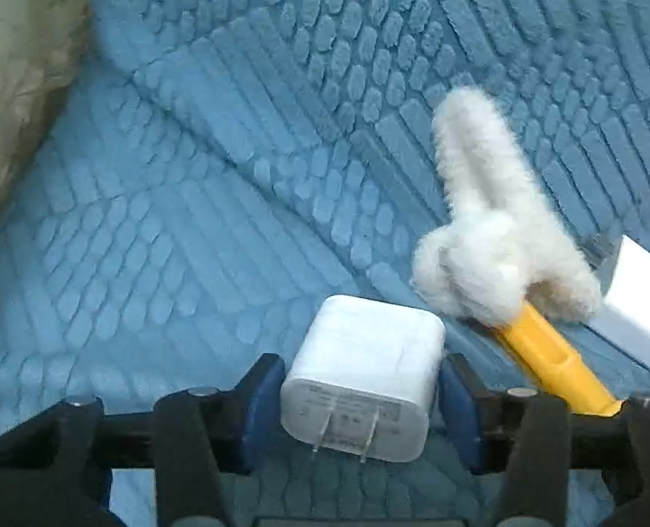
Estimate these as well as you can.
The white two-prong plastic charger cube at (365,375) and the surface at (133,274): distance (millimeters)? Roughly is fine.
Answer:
130 millimetres
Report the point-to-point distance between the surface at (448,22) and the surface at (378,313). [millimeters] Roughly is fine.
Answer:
142 millimetres
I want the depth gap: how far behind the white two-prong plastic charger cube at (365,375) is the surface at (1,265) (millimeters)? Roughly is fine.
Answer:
81 millimetres
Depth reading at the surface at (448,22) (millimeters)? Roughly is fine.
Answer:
218 millimetres
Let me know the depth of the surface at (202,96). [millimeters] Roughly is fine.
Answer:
259 millimetres
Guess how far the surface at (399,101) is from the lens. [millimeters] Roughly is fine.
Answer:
239 millimetres
